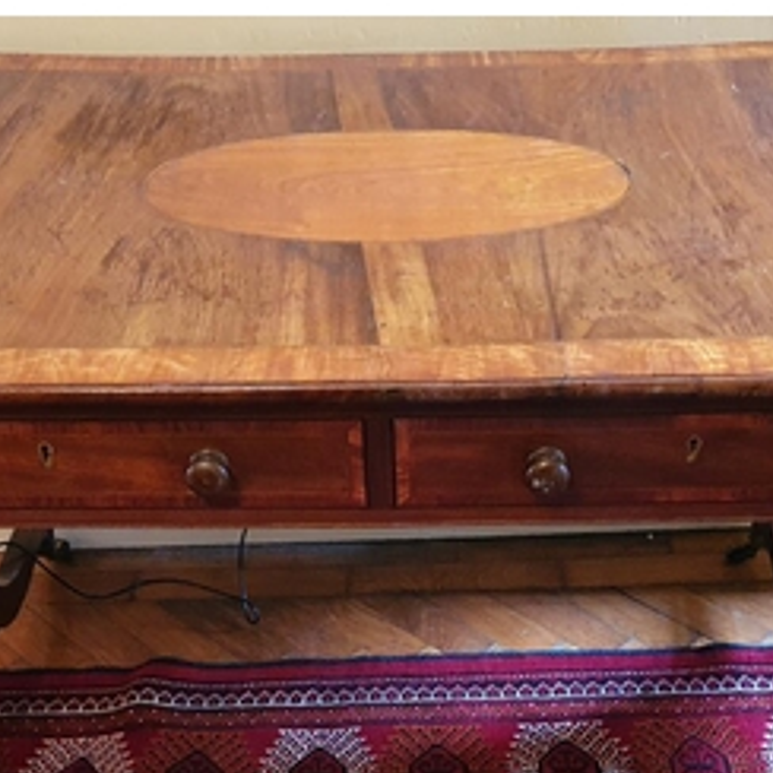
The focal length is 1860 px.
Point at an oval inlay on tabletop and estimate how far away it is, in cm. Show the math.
Position in the image: (388, 188)
Endpoints: (147, 188), (622, 182)
Size in the image = √((622 - 147)² + (188 - 182)²) = 475 px
Actual size ≈ 35.5 cm
Depth = focal length × actual size / size in the image = 1860 × 35.5 / 475 = 139.0 cm
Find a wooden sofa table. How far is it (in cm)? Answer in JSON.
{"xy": [388, 334], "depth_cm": 123.6}
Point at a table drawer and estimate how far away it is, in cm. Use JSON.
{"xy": [711, 457], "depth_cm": 125.8}
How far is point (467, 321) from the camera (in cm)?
124.6
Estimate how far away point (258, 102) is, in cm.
151.5
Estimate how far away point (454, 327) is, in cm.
124.0
